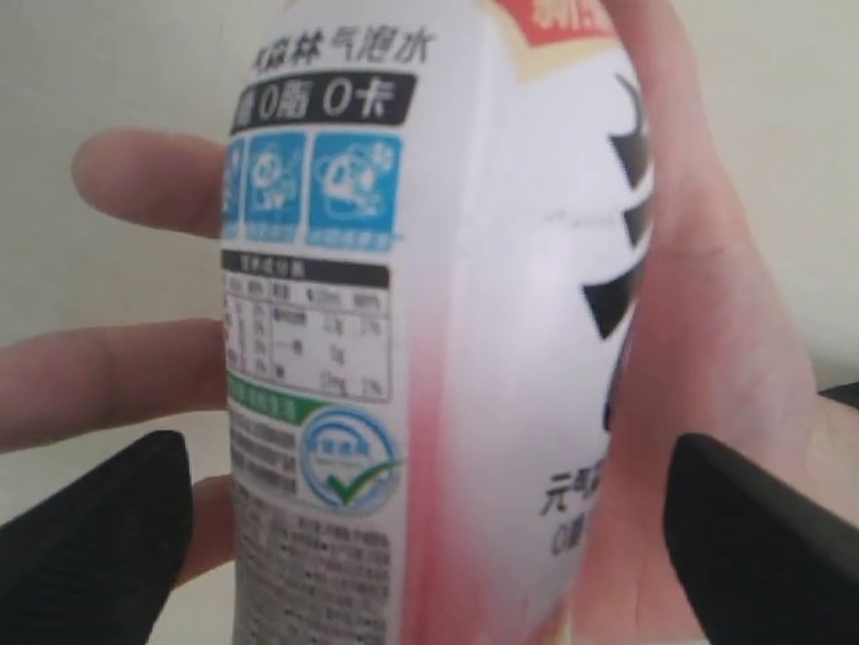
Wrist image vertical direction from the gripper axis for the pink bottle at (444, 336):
Up
